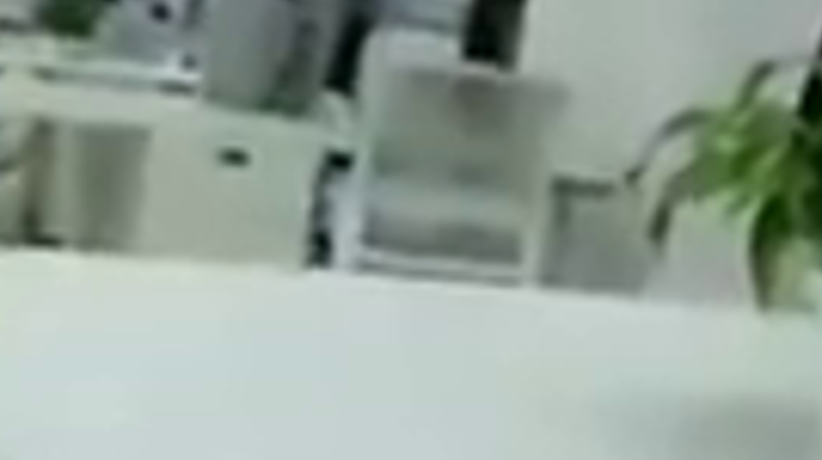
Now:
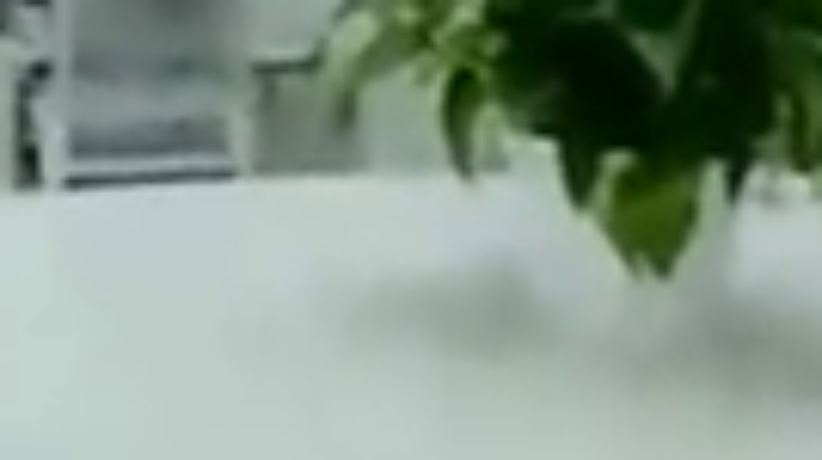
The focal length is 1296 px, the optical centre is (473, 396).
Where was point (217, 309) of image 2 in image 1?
[509, 404]
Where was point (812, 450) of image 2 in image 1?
out of view
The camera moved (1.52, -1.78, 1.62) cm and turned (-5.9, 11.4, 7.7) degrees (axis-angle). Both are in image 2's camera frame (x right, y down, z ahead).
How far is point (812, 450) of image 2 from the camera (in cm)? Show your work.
Match in image 1: out of view, so can't triangulate
Depth by eye ≈ 67.9 cm
